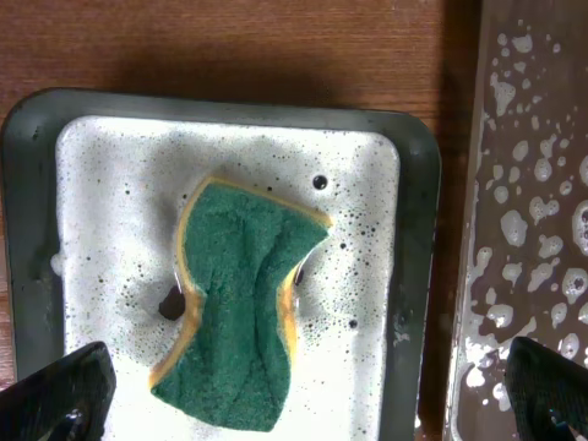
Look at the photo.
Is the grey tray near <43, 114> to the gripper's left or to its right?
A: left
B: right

A

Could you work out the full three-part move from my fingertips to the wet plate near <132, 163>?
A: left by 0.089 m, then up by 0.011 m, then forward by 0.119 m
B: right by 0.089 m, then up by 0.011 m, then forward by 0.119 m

A

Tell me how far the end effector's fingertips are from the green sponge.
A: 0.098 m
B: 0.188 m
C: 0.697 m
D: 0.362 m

A

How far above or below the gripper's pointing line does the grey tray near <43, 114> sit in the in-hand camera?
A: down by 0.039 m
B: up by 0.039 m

B

